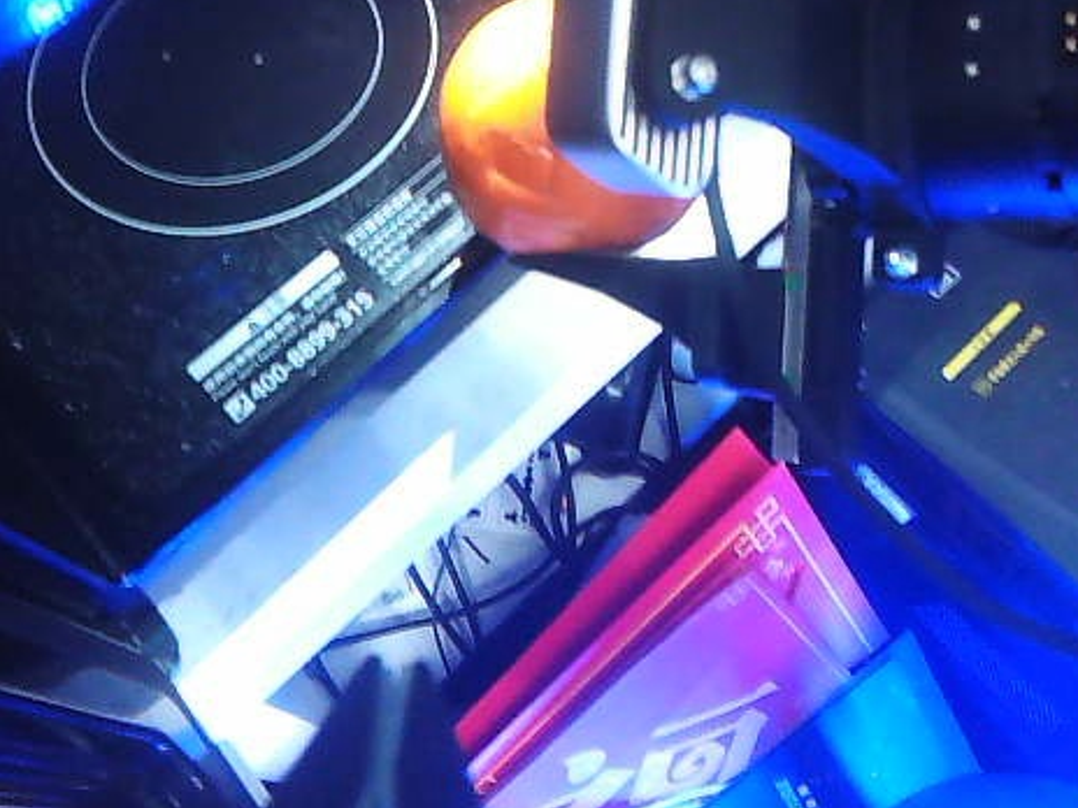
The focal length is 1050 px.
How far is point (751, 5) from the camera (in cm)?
17.7
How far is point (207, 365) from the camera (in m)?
0.348
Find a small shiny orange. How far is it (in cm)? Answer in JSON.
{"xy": [521, 193], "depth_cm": 26.4}
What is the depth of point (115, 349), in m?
0.353
